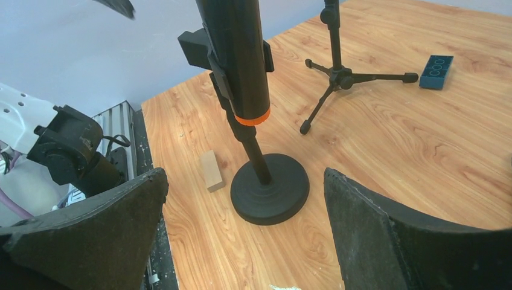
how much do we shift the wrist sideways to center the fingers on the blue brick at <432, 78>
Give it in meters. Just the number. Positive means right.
0.278
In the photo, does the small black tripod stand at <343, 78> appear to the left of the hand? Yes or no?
no
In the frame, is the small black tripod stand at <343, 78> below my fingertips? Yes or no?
no
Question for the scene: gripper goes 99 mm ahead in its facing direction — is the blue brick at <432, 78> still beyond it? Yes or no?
yes
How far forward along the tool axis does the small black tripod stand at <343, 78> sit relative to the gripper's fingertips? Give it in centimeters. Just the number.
27.6
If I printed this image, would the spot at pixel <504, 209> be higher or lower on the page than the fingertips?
lower
